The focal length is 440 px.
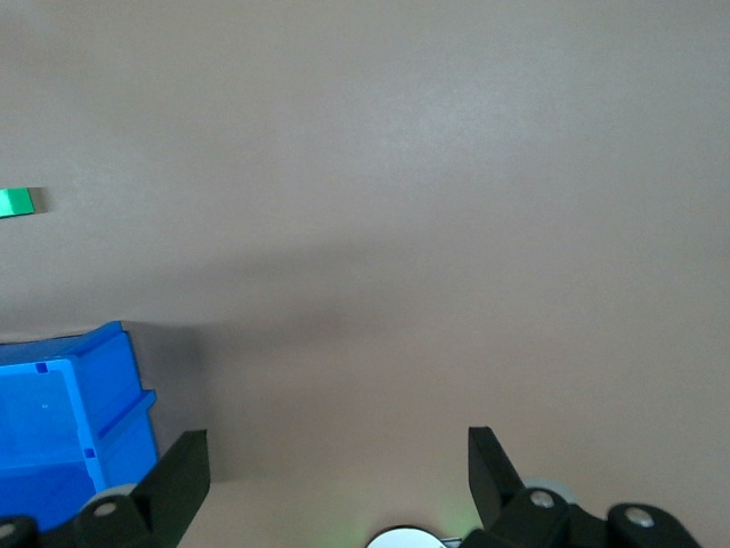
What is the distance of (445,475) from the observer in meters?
0.699

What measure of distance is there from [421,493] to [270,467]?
0.247 metres

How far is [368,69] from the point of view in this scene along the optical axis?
22.33 inches

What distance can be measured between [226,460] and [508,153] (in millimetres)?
633

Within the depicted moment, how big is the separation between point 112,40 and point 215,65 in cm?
13.8

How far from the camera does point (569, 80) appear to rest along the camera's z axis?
0.560 metres

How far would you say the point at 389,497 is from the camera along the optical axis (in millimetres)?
712

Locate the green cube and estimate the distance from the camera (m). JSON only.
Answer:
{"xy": [17, 201], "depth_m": 0.603}

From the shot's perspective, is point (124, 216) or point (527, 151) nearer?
point (527, 151)

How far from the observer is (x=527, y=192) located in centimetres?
59.4

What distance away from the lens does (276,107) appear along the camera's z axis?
0.583 metres

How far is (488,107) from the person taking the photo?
0.572m

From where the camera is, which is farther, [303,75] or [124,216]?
[124,216]

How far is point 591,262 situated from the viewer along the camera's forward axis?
612 millimetres

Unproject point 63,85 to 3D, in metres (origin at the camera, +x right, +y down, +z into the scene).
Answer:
(-0.410, -0.256, 0.588)

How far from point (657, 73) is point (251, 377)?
69.3cm

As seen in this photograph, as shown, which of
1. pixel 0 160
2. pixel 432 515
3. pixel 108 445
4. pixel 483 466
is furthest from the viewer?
pixel 432 515

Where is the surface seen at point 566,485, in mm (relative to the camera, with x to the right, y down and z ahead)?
(315, 333, 694)
